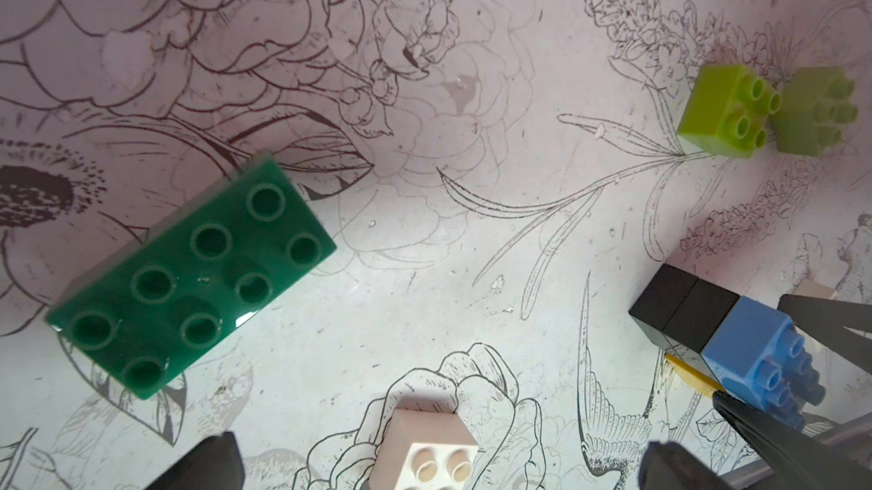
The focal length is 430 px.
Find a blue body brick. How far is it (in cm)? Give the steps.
Pixel: (755, 354)
Edge pixels: (744, 400), (794, 329)
Apparent span = sqrt((794 - 744)^2 + (400 - 329)^2) = 87 px
Physical span: about 3.5 cm
Distance from the camera = focal length * physical span / apparent span = 430 * 3.5 / 87 = 17.3 cm
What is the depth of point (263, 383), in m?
0.147
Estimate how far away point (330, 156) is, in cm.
13.8
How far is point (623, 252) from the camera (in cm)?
20.8
